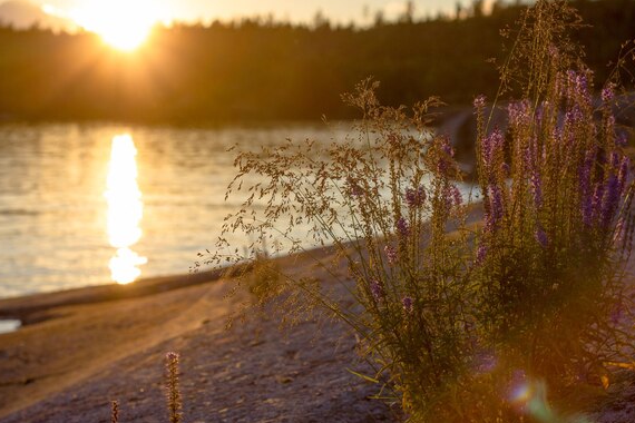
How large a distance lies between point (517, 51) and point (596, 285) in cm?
136

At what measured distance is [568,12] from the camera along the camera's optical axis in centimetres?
497

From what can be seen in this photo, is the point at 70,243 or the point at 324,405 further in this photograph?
the point at 70,243

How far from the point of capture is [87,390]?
31.3 ft

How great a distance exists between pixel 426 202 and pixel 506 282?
26.3 inches

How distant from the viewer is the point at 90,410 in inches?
332

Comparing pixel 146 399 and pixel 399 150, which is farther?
pixel 146 399

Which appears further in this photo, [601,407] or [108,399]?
[108,399]

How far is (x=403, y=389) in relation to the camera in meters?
4.95

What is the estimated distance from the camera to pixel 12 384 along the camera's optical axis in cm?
1211

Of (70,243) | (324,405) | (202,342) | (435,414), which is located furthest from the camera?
(70,243)

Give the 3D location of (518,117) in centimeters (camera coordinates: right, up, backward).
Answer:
(119, 56, -559)

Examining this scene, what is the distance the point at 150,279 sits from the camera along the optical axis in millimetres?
19794

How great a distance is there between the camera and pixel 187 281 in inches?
740

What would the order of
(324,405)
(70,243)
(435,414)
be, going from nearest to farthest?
(435,414) → (324,405) → (70,243)

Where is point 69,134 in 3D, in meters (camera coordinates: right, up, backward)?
(-20.71, 6.47, -79.06)

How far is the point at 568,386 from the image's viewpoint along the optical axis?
5424 millimetres

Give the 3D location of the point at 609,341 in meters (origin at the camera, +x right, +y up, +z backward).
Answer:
(2.05, -0.91, -6.60)

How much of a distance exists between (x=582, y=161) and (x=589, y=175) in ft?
0.35

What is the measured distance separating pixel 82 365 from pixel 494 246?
867 centimetres

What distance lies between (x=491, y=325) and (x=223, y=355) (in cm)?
469

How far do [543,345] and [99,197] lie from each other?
35.5 metres

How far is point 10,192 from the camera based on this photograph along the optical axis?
39.0m
